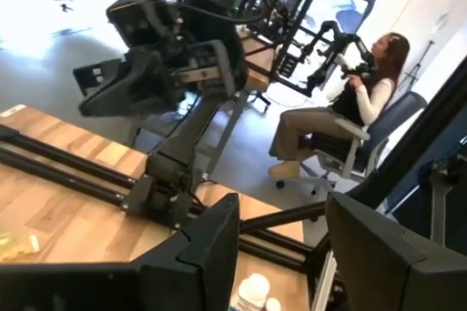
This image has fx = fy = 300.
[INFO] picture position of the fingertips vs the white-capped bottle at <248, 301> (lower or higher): higher
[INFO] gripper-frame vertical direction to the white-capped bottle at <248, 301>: down
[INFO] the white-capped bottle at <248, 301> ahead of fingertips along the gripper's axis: 0.275 metres
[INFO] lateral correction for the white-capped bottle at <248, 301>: left
